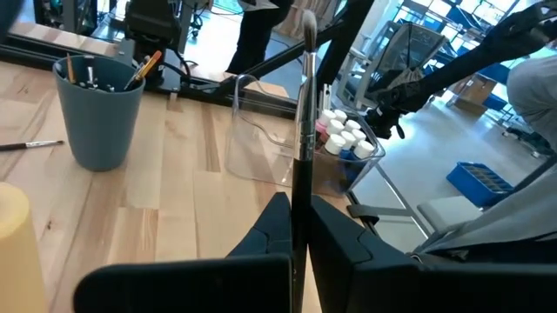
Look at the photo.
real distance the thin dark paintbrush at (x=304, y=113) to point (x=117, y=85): 33.5 cm
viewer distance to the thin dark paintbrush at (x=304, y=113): 9.2 cm
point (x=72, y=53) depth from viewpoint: 52.1 cm
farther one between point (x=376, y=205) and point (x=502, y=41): point (x=376, y=205)
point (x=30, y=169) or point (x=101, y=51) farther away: point (x=101, y=51)
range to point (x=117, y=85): 34.4 cm
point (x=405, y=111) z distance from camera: 75.2 cm
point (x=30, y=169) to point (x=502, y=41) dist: 78.7 cm
